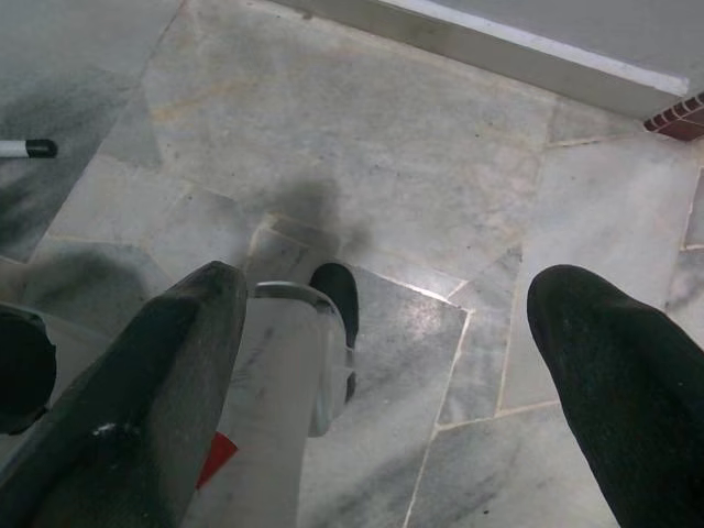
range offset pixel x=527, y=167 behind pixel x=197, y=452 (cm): 54.4
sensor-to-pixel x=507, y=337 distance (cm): 61.6
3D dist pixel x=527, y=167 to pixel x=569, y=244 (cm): 12.1
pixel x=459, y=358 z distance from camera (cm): 62.0
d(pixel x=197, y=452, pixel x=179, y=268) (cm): 61.9
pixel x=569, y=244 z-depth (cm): 61.5
